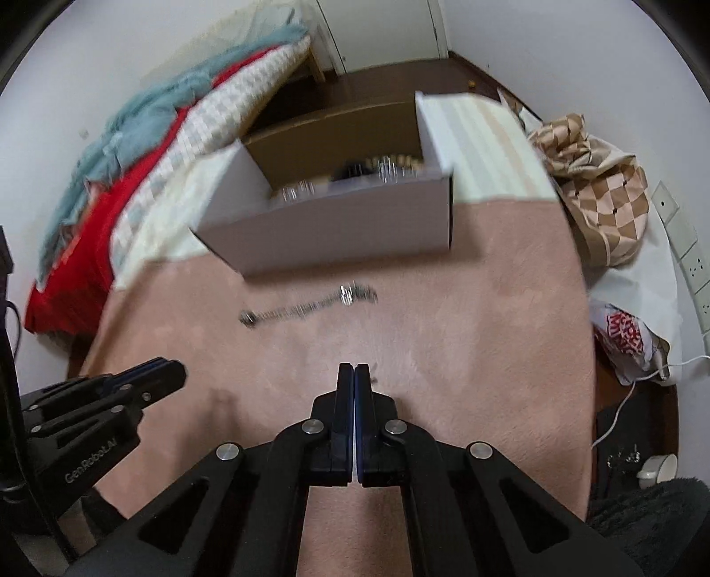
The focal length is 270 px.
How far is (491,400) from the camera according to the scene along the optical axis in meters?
0.136

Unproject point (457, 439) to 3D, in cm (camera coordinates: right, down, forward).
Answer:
(5.9, 7.7, 13.2)

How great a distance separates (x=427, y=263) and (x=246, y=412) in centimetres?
16.7

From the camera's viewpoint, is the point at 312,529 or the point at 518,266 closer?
the point at 312,529

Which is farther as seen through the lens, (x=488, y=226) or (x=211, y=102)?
(x=211, y=102)

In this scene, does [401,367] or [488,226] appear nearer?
[401,367]

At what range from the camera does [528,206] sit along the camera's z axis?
7.23 inches

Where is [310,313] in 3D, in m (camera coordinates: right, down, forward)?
(-0.031, 0.008, 0.195)

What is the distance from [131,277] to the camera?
0.303 metres

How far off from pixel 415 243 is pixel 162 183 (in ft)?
1.748

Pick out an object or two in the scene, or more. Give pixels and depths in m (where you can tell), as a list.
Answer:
- chain necklace (306,306)
- white box (337,231): 0.176 m

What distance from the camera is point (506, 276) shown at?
0.544ft

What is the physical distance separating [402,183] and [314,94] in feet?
6.588

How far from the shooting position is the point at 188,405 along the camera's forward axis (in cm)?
18.9

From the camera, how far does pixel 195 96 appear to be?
0.609 metres

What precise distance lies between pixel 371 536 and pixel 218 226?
0.733 ft

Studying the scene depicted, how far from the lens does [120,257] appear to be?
1.142ft

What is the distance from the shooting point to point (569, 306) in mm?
143
